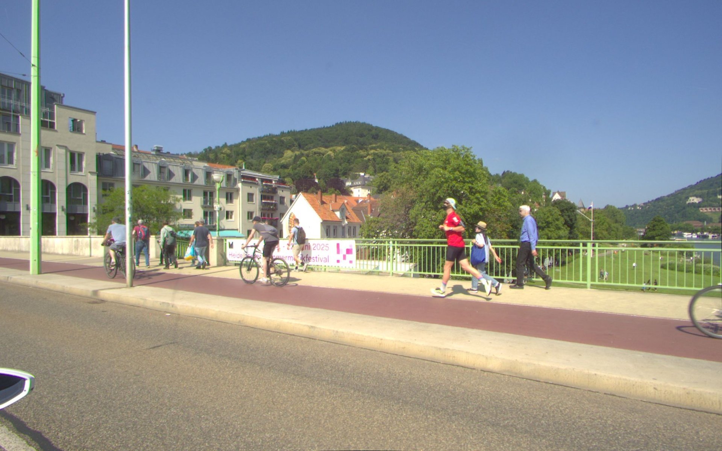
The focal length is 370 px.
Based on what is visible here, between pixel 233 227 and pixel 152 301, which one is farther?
pixel 233 227

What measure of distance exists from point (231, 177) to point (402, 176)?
31.2 metres

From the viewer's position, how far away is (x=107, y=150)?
5421 centimetres

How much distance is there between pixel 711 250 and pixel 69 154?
51258 millimetres

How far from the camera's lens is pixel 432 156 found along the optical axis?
36456 mm

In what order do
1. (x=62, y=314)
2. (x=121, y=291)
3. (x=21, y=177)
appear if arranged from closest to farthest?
(x=62, y=314), (x=121, y=291), (x=21, y=177)

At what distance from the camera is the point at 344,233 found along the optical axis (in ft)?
191

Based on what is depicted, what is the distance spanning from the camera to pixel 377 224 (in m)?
35.1

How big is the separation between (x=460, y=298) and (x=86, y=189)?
4787 centimetres

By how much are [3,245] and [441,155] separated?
34928 mm

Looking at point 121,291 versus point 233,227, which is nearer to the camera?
point 121,291

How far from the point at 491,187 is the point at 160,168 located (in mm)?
41221

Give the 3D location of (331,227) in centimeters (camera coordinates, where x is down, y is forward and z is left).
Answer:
(-72, 5412, 446)

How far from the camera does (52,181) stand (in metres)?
39.1

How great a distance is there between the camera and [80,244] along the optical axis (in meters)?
20.7

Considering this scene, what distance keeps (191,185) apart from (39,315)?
48216 mm

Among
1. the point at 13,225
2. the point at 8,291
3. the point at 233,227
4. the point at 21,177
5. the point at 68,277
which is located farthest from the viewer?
the point at 233,227

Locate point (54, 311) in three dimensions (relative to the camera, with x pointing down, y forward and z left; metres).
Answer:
(1.51, 7.33, 6.09)

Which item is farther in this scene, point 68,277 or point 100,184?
point 100,184

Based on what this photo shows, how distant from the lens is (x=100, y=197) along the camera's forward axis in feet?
143

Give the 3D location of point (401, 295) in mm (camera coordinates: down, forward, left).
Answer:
(1267, 7662, -833)

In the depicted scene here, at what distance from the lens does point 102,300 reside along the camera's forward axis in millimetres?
8745

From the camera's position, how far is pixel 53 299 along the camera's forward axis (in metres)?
8.76
